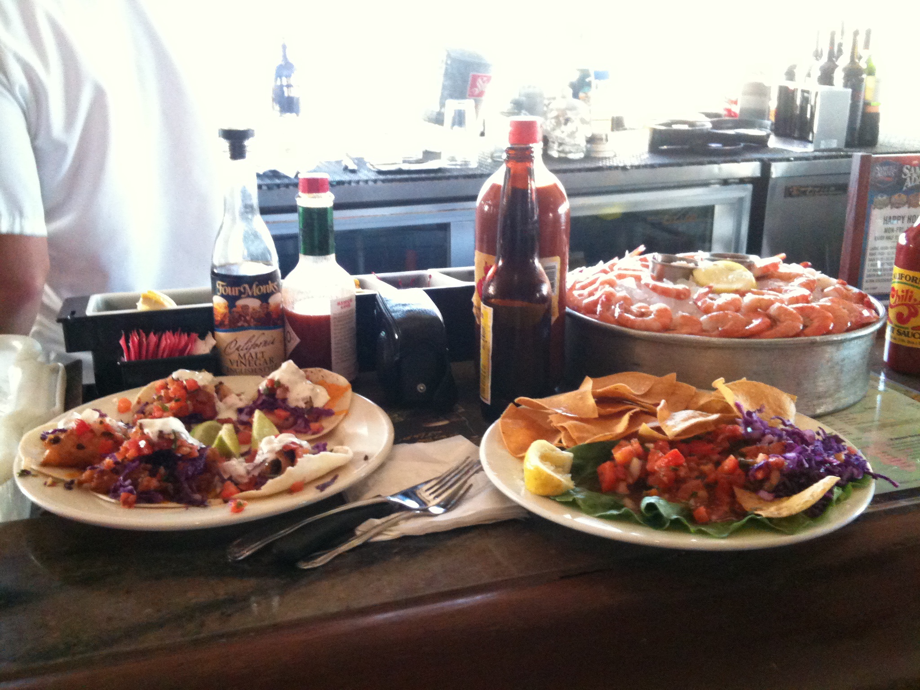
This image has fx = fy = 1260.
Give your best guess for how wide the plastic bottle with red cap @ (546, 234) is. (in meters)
0.085 m, roughly.
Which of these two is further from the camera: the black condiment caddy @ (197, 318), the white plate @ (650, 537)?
I think the black condiment caddy.
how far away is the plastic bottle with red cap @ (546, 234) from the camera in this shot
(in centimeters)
Somewhere near 117.0 cm.
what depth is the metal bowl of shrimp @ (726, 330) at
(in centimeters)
Its depth is about 115.0 cm.
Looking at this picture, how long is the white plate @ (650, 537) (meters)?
Maybe 0.272 m.
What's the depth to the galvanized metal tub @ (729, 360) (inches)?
44.9 in.
